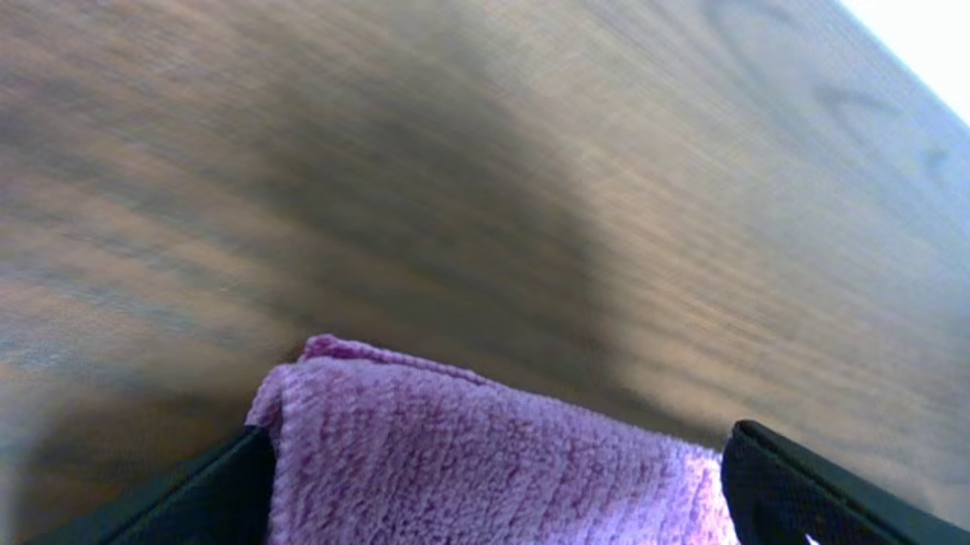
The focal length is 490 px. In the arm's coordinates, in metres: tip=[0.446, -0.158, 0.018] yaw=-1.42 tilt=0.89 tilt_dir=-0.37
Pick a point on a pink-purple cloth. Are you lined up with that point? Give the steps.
Pink-purple cloth: at (432, 456)
Where the gripper would land if lowered straight down: (454, 443)
Offset right in the picture ≈ -0.005 m
Offset up in the picture ≈ -0.003 m
Picture right, in the arm's axes = (cos(yaw), sin(yaw)) = (cos(-1.42), sin(-1.42)) = (0.150, -0.989)
Picture up, in the arm's axes = (-sin(yaw), cos(yaw)) = (0.989, 0.150)
Move = offset right × picture right + offset up × picture up = -0.005 × (0.150, -0.989) + (-0.003) × (0.989, 0.150) = (-0.004, 0.004) m
Target = tip + move = (0.446, -0.158) + (-0.004, 0.004) = (0.442, -0.154) m
Length of the move = √((-0.004)² + 0.004²) = 0.006 m
Lined up (within 0.02 m)? 0.006 < 0.02, so yes
